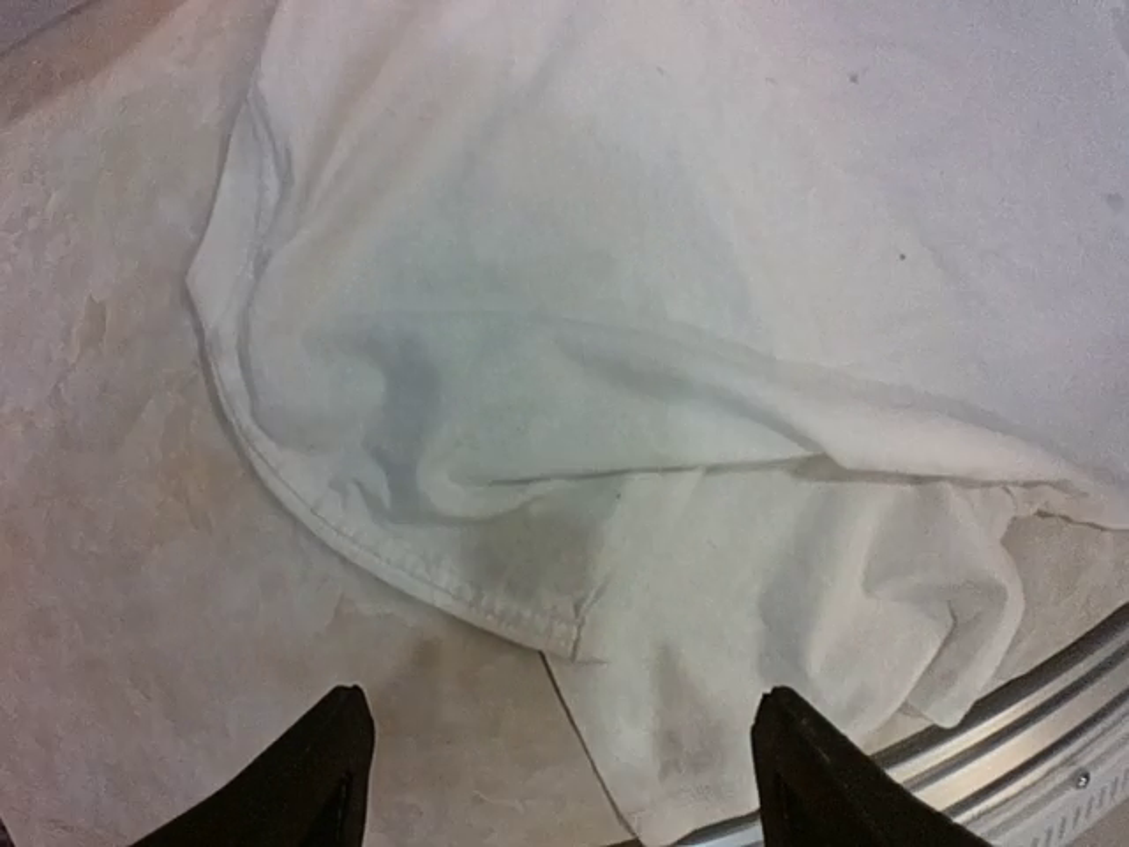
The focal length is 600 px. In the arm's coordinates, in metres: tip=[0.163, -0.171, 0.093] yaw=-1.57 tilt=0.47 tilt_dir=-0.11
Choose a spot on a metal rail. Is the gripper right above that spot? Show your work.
Metal rail: pixel (1041, 706)
Where the gripper would land: (546, 593)
Gap right in the image ~ 0.222 m
Gap up in the image ~ -0.077 m
Image right, in the arm's axes = (cos(yaw), sin(yaw)) = (cos(-1.57), sin(-1.57)) = (0.001, -1.000)
Image up, in the arm's axes = (-sin(yaw), cos(yaw)) = (1.000, 0.001)
Move = gap right * image right + gap up * image up = 0.222 * (0.001, -1.000) + (-0.077) * (1.000, 0.001) = (-0.077, -0.222) m
Goal = tip + move = (0.163, -0.171) + (-0.077, -0.222) = (0.086, -0.393) m
Distance to move = sqrt((-0.077)**2 + (-0.222)**2) = 0.235 m
Lined up (within 0.02 m)? 0.235 >= 0.02, so no
